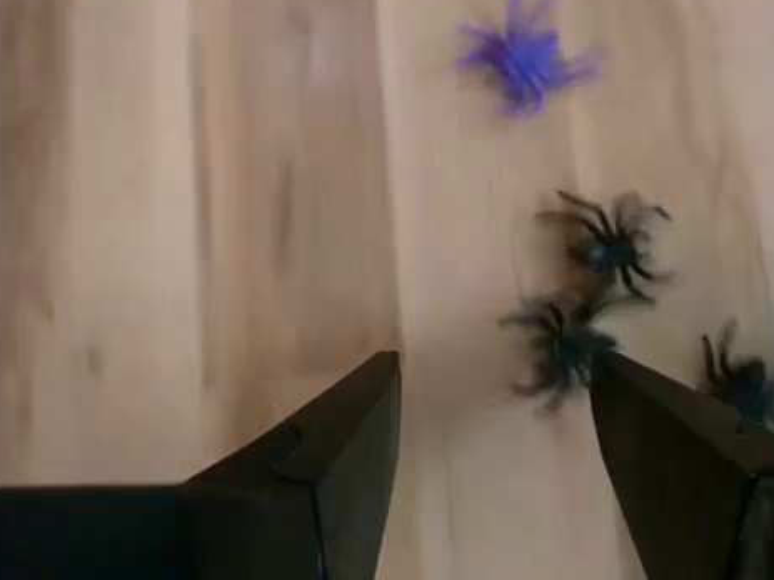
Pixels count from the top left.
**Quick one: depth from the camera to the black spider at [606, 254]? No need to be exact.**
Along the camera's viewing axis, the black spider at [606, 254] is 0.13 m out.

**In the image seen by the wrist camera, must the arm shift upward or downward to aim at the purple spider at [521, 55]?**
In the camera picture, the vertical way to aim at the purple spider at [521, 55] is up.

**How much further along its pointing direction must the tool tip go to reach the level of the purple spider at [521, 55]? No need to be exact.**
The gripper's remaining advance to be level with the purple spider at [521, 55] is 0.05 m.

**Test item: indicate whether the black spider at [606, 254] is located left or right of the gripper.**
The black spider at [606, 254] lies to the gripper's right.

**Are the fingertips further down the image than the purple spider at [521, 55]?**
Yes.

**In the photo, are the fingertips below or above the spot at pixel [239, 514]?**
In the photo, the fingertips are above the spot at pixel [239, 514].

